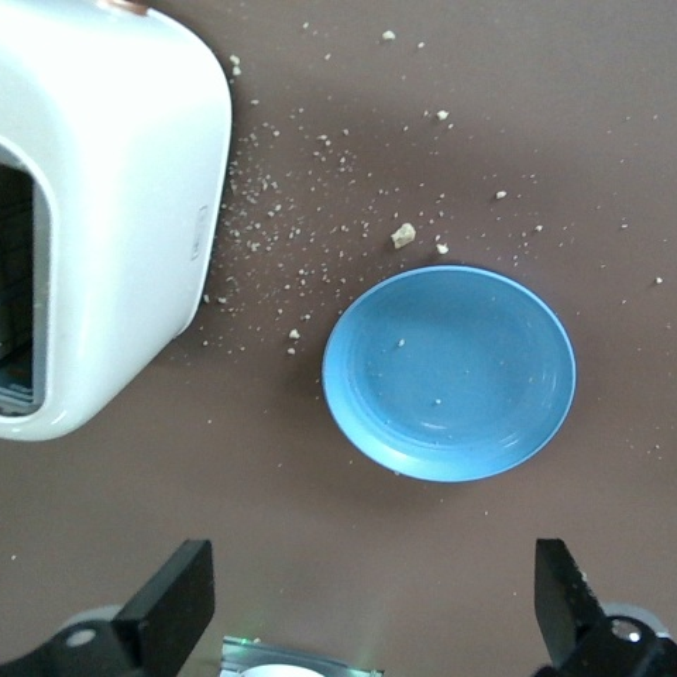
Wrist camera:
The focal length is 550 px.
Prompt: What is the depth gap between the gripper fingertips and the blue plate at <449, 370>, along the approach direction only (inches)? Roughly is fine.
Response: Looks like 11 in.

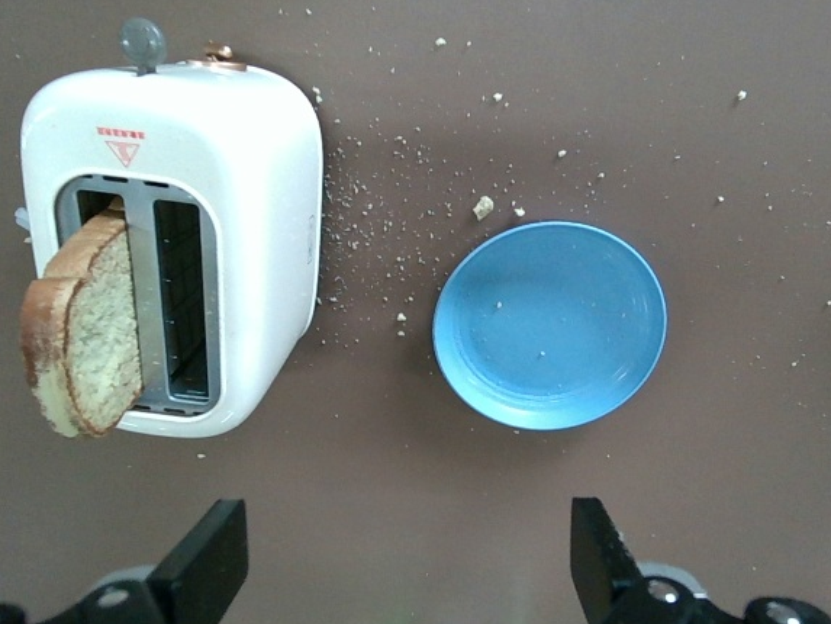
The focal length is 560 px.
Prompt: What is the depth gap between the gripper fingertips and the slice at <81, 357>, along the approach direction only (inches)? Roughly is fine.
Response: Looks like 5 in.

